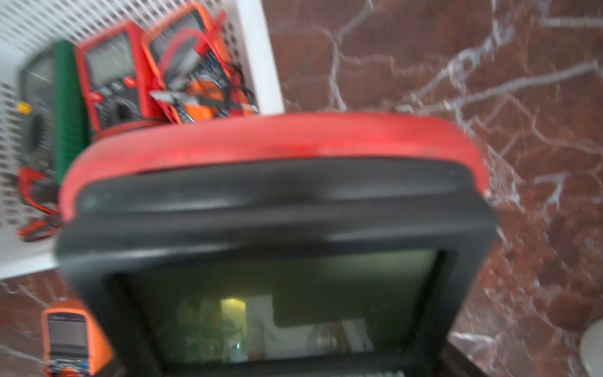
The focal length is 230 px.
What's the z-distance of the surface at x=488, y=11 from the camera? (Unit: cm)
About 23.9 cm.
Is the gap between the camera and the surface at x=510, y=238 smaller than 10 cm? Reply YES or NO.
NO.
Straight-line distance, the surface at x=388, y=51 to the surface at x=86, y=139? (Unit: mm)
About 349 mm.
